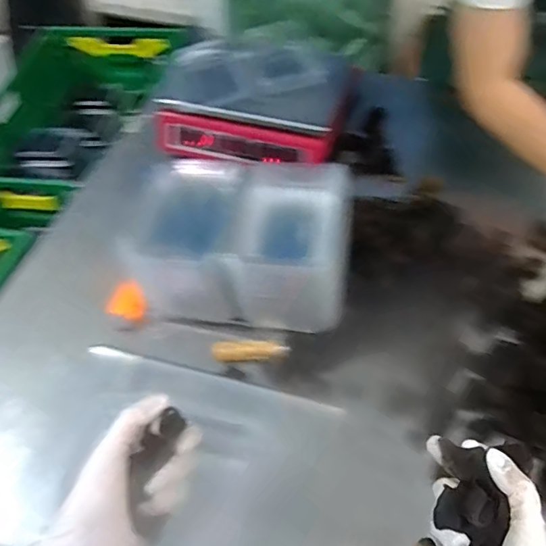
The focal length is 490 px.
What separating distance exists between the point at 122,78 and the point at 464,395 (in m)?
1.291

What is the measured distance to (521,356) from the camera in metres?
0.653

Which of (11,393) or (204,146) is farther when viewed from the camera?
(204,146)

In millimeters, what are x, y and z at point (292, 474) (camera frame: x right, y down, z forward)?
(19, 203, 497)

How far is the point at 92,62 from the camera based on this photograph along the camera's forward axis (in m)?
1.336

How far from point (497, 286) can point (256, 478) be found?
1.387 feet

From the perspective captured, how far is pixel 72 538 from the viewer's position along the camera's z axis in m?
0.316

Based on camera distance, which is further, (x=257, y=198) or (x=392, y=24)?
(x=392, y=24)

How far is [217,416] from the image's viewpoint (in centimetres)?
50.7

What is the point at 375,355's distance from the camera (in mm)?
647

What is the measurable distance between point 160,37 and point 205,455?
115.2 cm

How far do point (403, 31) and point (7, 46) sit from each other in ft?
4.895

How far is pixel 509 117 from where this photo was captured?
0.688 m

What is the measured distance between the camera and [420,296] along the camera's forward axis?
673 millimetres

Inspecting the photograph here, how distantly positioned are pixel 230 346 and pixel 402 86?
2.254 feet

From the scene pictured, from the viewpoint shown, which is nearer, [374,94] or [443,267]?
[443,267]

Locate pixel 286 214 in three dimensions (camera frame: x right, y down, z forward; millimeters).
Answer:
(18, -78, 654)

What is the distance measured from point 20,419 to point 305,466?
0.396 meters

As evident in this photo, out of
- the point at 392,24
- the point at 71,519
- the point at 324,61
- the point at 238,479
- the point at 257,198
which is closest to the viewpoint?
the point at 71,519

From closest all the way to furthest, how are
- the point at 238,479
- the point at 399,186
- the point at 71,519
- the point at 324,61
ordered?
the point at 71,519 → the point at 238,479 → the point at 324,61 → the point at 399,186

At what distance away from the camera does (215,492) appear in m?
0.483

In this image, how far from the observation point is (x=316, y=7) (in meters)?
1.527

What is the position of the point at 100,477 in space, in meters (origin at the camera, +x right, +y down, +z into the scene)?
(-0.117, 0.138, 0.333)
